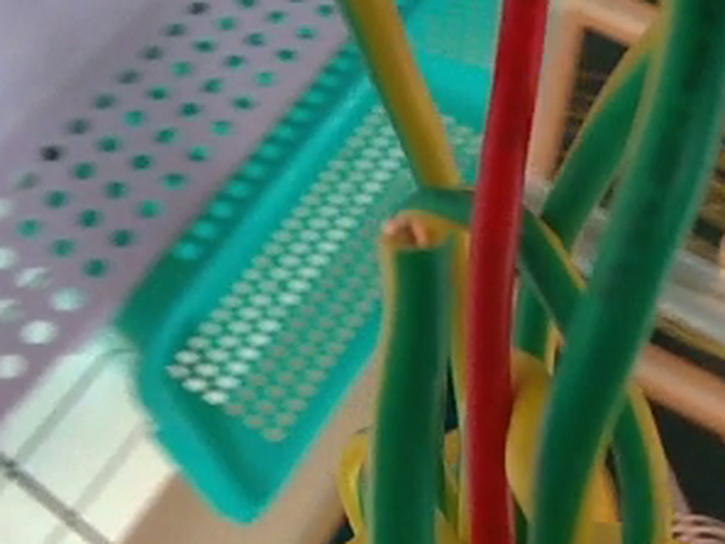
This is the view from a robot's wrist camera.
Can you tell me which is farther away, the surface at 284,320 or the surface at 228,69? the surface at 284,320
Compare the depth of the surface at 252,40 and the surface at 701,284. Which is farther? the surface at 701,284
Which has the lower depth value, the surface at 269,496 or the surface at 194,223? the surface at 194,223
